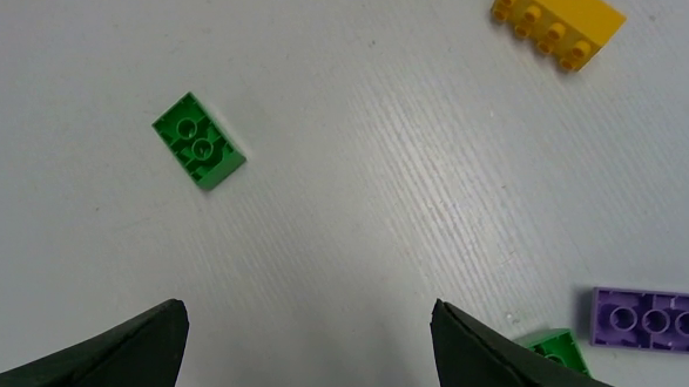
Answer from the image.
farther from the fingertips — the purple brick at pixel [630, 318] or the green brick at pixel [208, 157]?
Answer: The purple brick.
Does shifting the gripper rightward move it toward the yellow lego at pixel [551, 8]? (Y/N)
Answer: Y.
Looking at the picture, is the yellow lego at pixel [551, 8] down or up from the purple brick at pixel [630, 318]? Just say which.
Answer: Up.
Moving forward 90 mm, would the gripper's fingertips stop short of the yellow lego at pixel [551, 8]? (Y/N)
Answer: Y.
